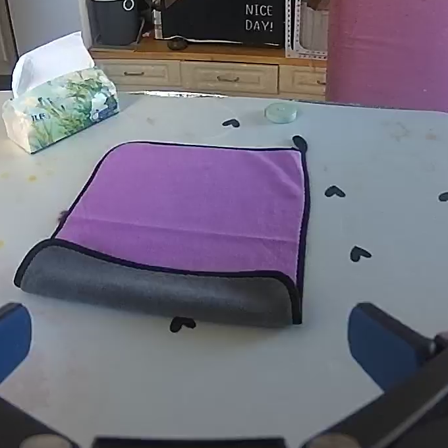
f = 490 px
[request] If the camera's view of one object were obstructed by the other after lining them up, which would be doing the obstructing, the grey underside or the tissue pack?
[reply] the grey underside
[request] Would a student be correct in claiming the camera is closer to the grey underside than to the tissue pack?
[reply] yes
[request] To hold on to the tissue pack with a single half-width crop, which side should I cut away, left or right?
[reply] right
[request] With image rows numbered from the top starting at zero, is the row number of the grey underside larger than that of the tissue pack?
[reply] yes
